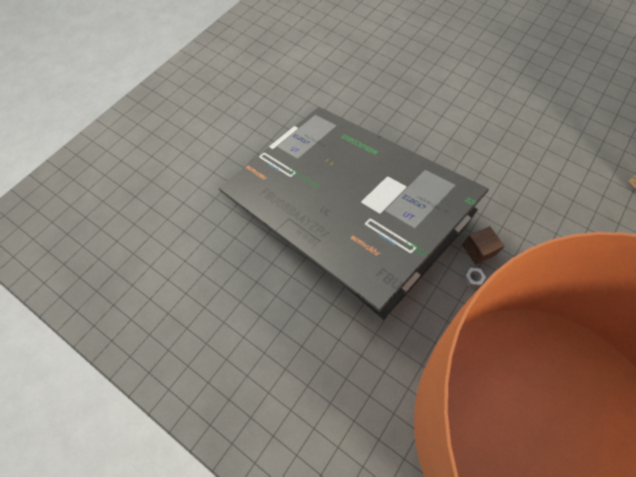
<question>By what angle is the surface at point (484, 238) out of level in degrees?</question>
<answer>0</answer>
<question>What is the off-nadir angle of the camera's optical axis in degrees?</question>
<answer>26</answer>
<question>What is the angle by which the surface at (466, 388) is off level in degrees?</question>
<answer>0</answer>
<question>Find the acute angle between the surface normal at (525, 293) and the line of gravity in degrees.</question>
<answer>83</answer>
